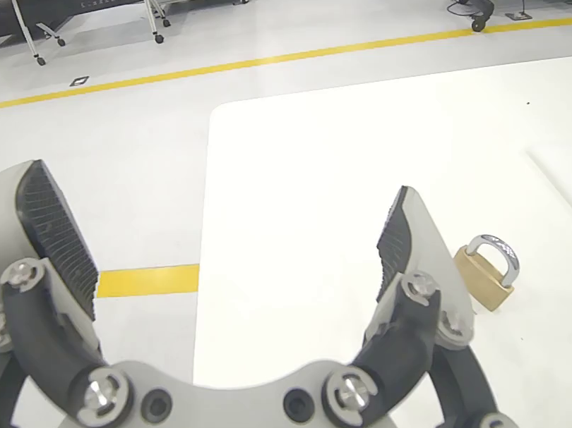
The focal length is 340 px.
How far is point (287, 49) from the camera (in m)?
2.14
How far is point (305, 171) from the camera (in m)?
0.39
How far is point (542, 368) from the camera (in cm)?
22.4
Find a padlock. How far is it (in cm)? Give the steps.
Pixel: (486, 276)
Opposite edges: (470, 242), (509, 295)
Apparent size = √((509 − 470)² + (295 − 242)²) = 66 px
Real size ≈ 4.5 cm
Depth = focal length × real size ÷ apparent size = 340 × 4.5 ÷ 66 = 23.2 cm
